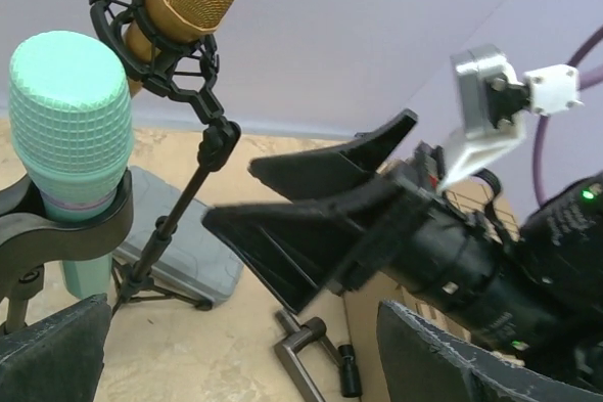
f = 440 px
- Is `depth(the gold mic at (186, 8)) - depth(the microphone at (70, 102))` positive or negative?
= positive
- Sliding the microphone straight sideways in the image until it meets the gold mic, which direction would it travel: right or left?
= right
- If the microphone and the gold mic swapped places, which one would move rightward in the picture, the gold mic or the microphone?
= the microphone
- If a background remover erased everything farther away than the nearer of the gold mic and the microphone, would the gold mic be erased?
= yes
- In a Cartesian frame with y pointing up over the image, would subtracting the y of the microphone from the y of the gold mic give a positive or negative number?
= positive
